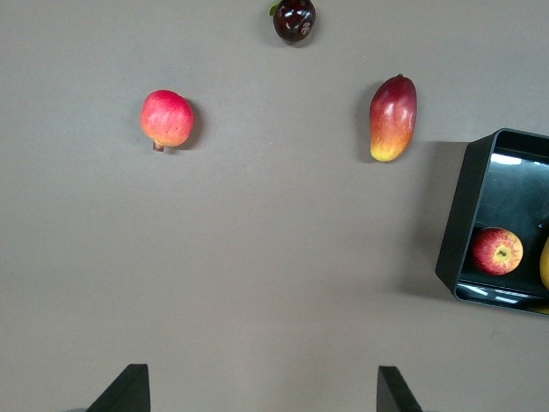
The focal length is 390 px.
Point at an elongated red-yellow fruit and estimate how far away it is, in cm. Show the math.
Position in the image: (393, 118)
Edge pixels: (393, 77), (393, 160)
Size in the image = 160 - 77 = 83 px
Actual size ≈ 11.7 cm
Distance = focal length · actual size / size in the image = 390 · 11.7 / 83 = 55.0 cm
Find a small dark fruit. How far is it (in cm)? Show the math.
Position in the image: (294, 17)
Edge pixels: (272, 19), (315, 19)
Size in the image = 315 - 272 = 43 px
Actual size ≈ 6.1 cm
Distance = focal length · actual size / size in the image = 390 · 6.1 / 43 = 55.3 cm
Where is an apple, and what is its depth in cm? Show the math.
Position in the image: (498, 252)
Edge pixels: (496, 228), (496, 275)
Size in the image = 275 - 228 = 47 px
Actual size ≈ 7.0 cm
Distance = focal length · actual size / size in the image = 390 · 7.0 / 47 = 58.1 cm
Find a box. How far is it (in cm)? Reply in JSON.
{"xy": [460, 221], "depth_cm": 57.8}
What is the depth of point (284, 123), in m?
0.607
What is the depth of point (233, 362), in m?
0.678
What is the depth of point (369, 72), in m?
0.591
